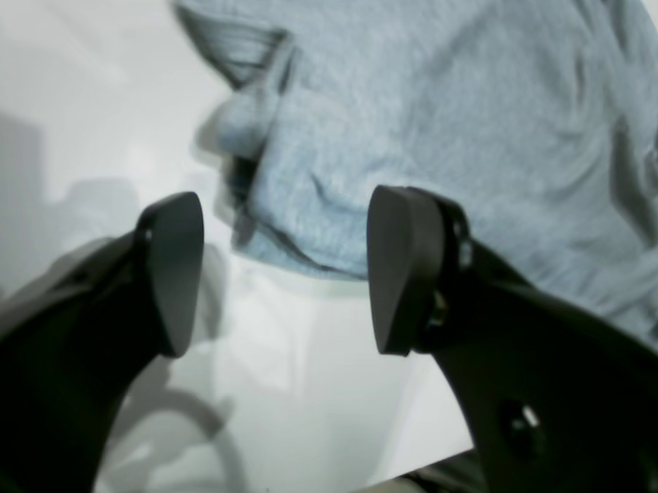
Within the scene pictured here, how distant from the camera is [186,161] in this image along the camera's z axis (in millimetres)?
185

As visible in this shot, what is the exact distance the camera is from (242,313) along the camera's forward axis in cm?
19.7

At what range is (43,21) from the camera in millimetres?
157

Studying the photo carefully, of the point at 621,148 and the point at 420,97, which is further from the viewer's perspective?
the point at 621,148

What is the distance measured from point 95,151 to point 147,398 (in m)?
0.116

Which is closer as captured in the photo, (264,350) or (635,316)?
(264,350)

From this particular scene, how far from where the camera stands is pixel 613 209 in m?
0.422

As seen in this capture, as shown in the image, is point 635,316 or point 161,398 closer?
point 161,398

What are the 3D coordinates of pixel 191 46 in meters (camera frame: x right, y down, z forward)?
(-0.070, -0.101, 0.189)

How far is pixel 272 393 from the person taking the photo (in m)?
0.204

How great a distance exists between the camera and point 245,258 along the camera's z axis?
0.654ft

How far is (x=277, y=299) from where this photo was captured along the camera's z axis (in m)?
0.208

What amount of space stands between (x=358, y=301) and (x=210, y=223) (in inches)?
3.96

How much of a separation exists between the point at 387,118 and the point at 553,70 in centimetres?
20.7

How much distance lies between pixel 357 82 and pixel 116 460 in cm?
24.2

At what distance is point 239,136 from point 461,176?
0.189 m

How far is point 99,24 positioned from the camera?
168mm

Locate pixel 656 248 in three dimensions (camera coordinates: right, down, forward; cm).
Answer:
(35.4, 0.3, 44.8)

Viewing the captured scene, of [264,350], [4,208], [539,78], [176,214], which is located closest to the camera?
[176,214]

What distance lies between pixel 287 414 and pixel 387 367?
7.3cm

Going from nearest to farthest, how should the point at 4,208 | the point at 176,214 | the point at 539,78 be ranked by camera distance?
the point at 176,214
the point at 4,208
the point at 539,78

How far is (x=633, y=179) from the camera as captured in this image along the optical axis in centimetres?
42.7

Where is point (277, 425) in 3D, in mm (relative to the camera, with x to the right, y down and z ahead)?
(-28, 97, 204)
